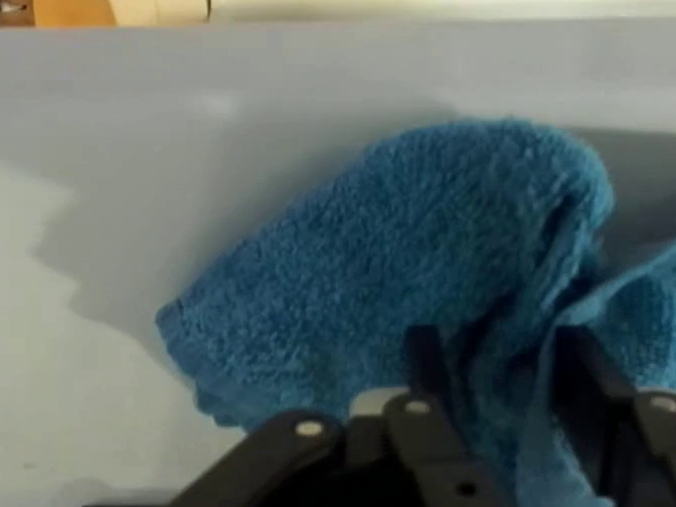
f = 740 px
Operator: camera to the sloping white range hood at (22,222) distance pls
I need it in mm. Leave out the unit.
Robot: 227
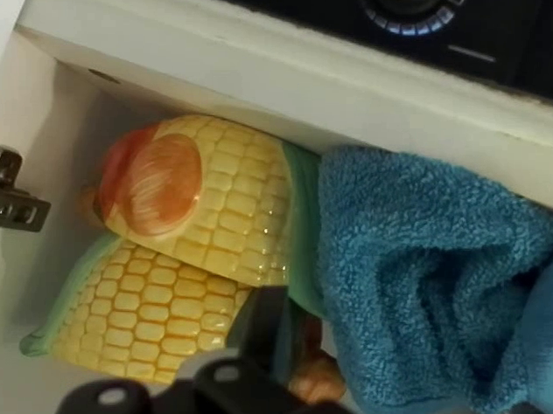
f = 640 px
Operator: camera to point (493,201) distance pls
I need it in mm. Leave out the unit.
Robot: 219
